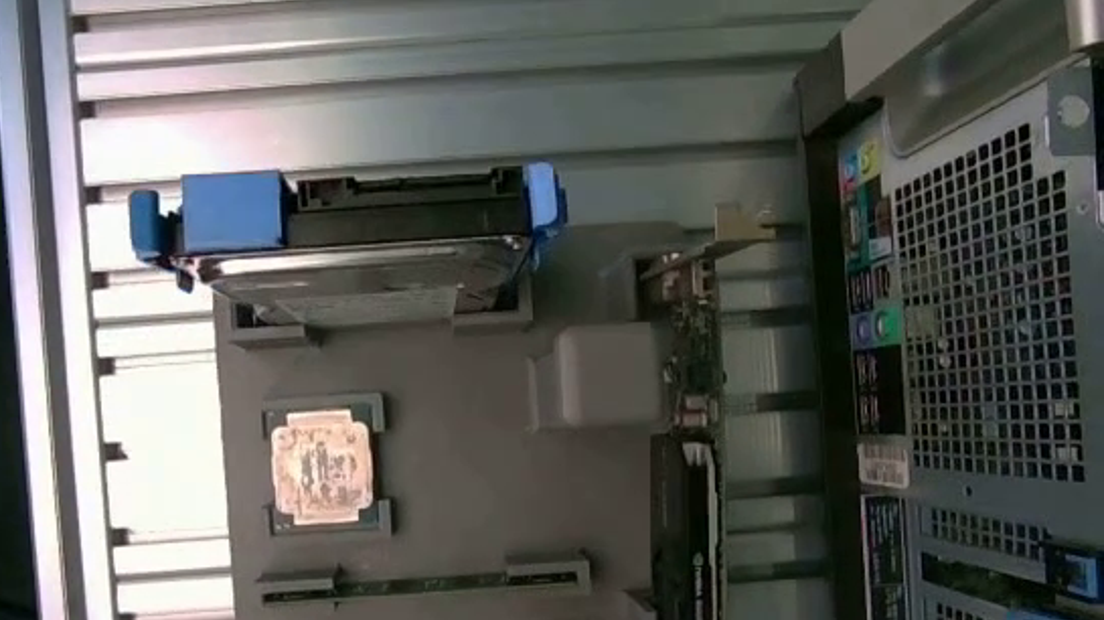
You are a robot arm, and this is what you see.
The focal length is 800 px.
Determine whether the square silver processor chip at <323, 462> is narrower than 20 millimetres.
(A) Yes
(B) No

B

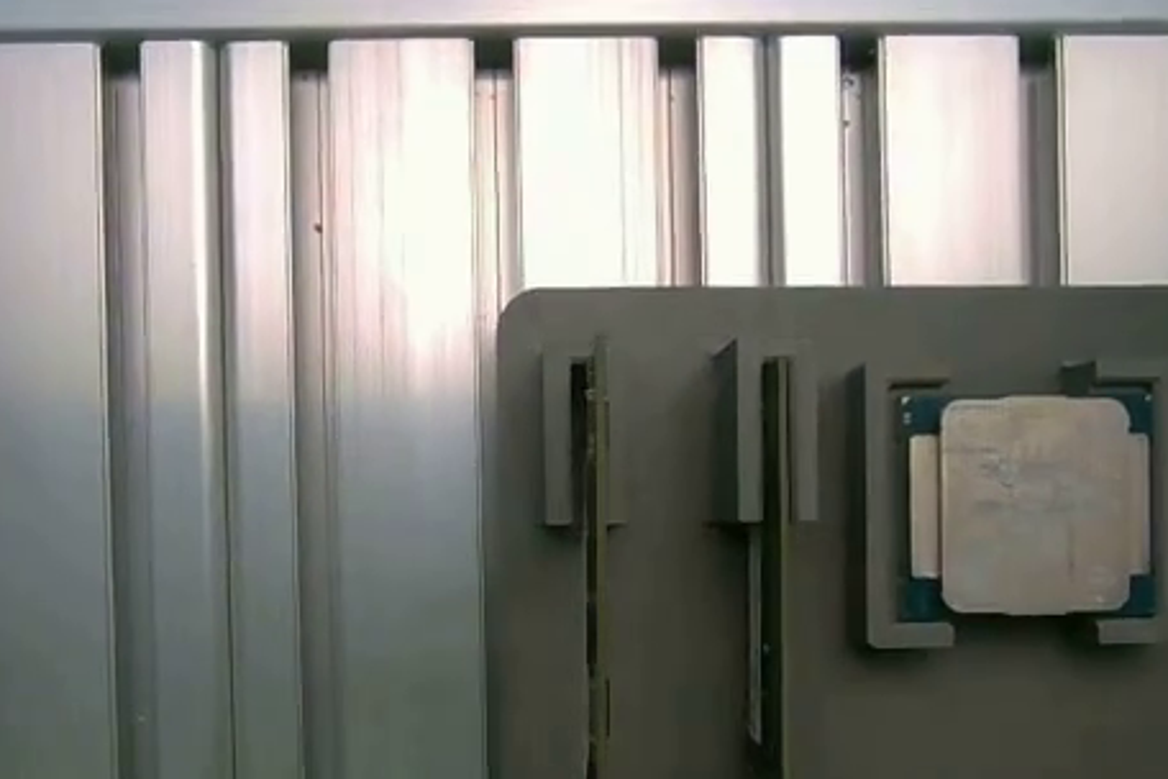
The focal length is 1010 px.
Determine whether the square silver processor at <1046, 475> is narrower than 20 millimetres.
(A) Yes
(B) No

B

